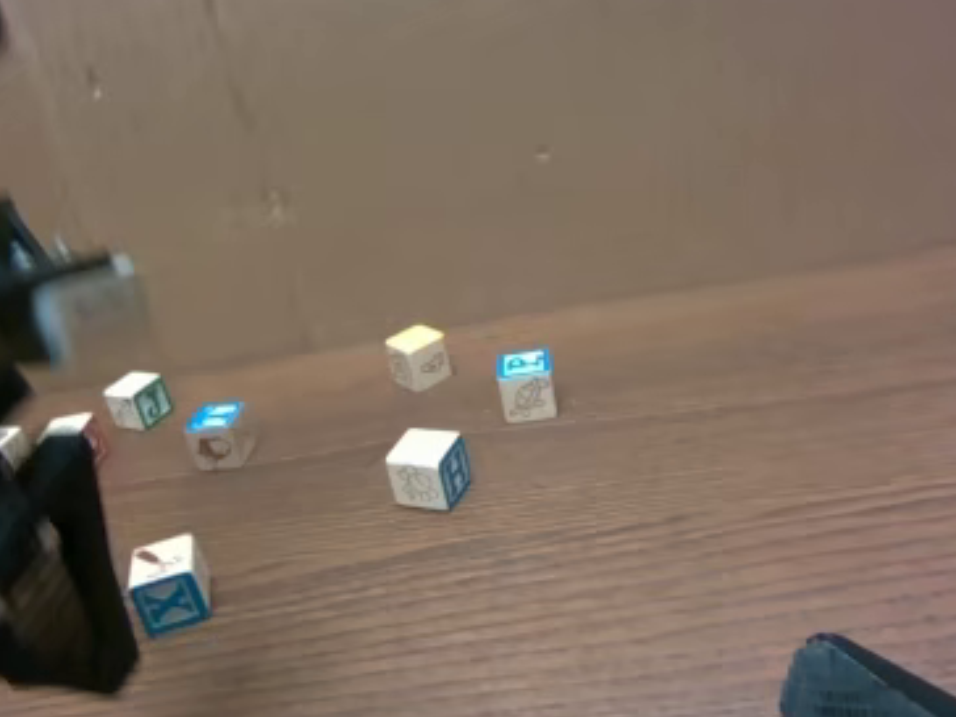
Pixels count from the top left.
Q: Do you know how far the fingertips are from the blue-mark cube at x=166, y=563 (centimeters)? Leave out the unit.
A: 32.4
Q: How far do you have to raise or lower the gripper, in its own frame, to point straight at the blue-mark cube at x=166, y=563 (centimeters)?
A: 17.9 down
